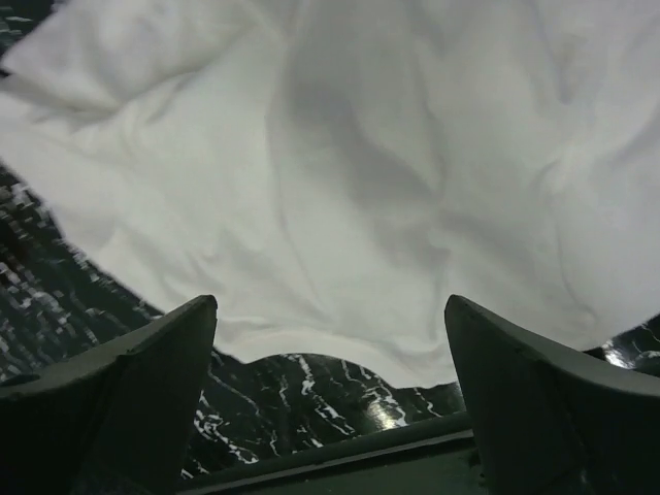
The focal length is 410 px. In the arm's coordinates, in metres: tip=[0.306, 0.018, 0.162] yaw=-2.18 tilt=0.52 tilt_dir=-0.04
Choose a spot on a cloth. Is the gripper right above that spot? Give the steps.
Cloth: pixel (335, 165)
Going straight down, the gripper lands at: (394, 192)
Error right in the picture ≈ -0.041 m
Error up in the picture ≈ 0.017 m
Picture right, in the arm's axes = (cos(yaw), sin(yaw)) = (cos(-2.18), sin(-2.18)) = (-0.572, -0.820)
Picture up, in the arm's axes = (-sin(yaw), cos(yaw)) = (0.820, -0.572)
Move = error right * picture right + error up * picture up = -0.041 * (-0.572, -0.820) + 0.017 * (0.820, -0.572) = (0.037, 0.024) m
Target = tip + move = (0.306, 0.018) + (0.037, 0.024) = (0.343, 0.042) m
Length of the move = sqrt(0.037^2 + 0.024^2) = 0.044 m
Lined up (within 0.02 m)? 0.044 >= 0.02, so no
